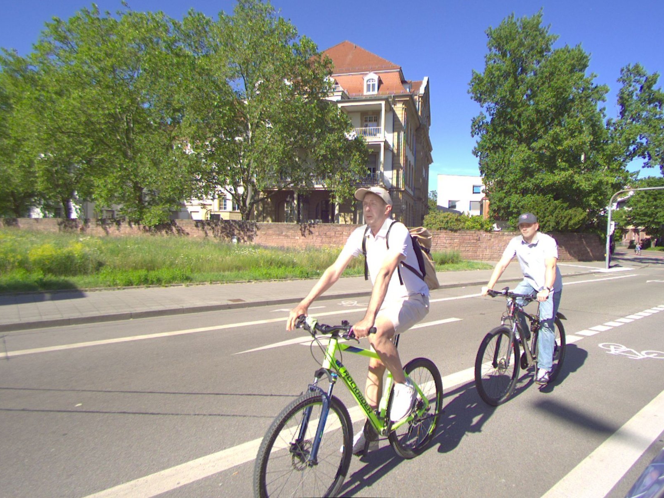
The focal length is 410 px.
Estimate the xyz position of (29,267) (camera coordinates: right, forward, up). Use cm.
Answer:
(-786, 1098, -46)

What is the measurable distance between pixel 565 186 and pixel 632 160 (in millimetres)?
6144

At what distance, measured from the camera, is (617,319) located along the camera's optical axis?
8.29 meters

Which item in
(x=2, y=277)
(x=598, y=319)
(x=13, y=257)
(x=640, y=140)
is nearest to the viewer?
(x=598, y=319)

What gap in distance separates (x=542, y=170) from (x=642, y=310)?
2691 cm

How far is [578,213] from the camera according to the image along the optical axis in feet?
100

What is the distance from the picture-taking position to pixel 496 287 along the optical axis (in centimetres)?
428

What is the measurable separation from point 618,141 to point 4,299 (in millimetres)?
37418

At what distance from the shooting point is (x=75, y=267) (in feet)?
38.3

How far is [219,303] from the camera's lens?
365 inches

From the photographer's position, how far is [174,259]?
13670 mm

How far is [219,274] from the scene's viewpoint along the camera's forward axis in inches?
502

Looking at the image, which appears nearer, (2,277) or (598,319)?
(598,319)

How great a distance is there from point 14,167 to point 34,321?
3446 cm

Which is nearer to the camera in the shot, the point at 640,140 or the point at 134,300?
the point at 134,300

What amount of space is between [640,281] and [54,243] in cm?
2219

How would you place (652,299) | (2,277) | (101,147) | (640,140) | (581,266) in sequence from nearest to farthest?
1. (2,277)
2. (652,299)
3. (581,266)
4. (640,140)
5. (101,147)

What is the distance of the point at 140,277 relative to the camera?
438 inches

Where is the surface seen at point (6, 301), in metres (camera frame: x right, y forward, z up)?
(-6.60, 8.59, -1.01)

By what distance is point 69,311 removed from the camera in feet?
26.1

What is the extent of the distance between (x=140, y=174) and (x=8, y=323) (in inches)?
1031

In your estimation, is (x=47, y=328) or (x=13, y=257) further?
(x=13, y=257)

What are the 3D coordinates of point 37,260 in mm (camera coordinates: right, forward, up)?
(-7618, 10959, -279)
